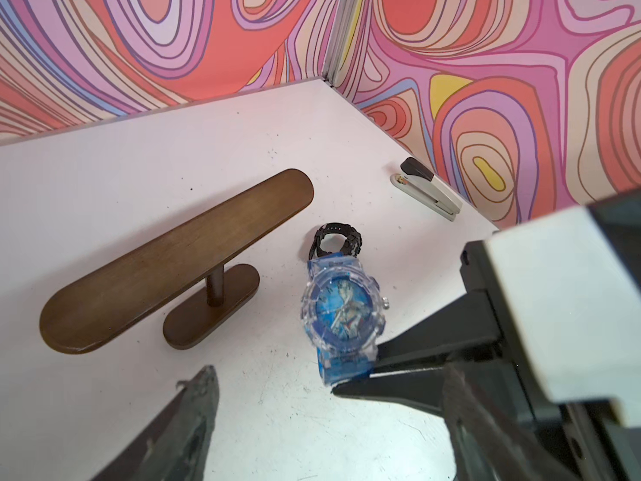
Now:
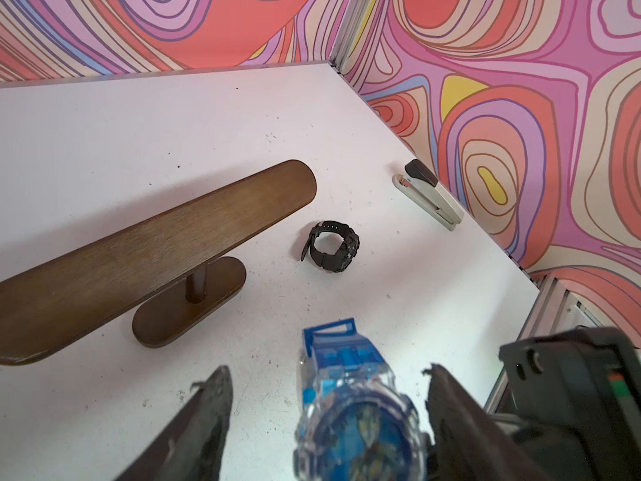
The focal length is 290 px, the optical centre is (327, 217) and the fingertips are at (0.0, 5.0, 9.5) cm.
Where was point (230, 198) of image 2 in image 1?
[238, 207]
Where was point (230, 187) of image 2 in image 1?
[237, 197]
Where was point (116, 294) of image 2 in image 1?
[151, 292]
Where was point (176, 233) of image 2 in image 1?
[195, 240]
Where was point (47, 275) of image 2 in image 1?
[95, 281]
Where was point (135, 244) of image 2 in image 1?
[162, 252]
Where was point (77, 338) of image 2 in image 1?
[124, 330]
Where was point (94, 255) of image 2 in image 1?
[130, 263]
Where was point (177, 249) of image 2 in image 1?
[196, 253]
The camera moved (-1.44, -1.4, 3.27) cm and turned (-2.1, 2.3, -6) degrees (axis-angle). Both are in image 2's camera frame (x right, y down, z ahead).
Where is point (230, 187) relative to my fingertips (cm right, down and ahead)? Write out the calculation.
Same point in image 1: (237, 197)
Lens distortion: small
Corrected for the turn = (237, 197) rotated by (2.1, -2.3, 6) degrees = (227, 176)
Disparity in y = 176 - 187 = -11 px
Pixels from centre = 176 - 217 = -41 px
Depth = (focal length * move down - pixels from centre * move ahead) / disparity = (290 * (-1.4) - (-41) * 3.27) / (-11) = (-406 - (-134.07)) / (-11) = -271.93 / (-11) = 24.7 cm
Right of the camera = (x - centre x) * depth / focal length = (230 - 327) * 24.7 / 290 = -8.3 cm
Down from the camera = (y - centre y) * depth / focal length = (187 - 217) * 24.7 / 290 = -2.6 cm
From the fingertips = (right, down, depth) - fingertips = (-8.3, -2.6, 24.7) - (0.0, 5.0, 9.5) = (-8.3, -7.6, 15.2) cm
If I closed now, would that point be between the fingertips? no
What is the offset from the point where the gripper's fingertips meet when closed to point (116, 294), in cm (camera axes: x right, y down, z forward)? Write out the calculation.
Same point in image 1: (151, 292)
Lens distortion: small
Corrected for the turn = (151, 292) rotated by (2.1, -2.3, 6) degrees = (130, 263)
Disparity in y = 263 - 294 = -31 px
Pixels from centre = 263 - 217 = 46 px
Depth = (focal length * move down - pixels from centre * move ahead) / disparity = (290 * (-1.4) - 46 * 3.27) / (-31) = (-406 - 150.42) / (-31) = -556.42 / (-31) = 17.9 cm
Right of the camera ≈ -13.1 cm
Down from the camera ≈ 4.4 cm
From the fingertips = (right, down, depth) - fingertips = (-13.1, 4.4, 17.9) - (0.0, 5.0, 9.5) = (-13.1, -0.6, 8.4) cm
If I closed now, would that point be between the fingertips? no
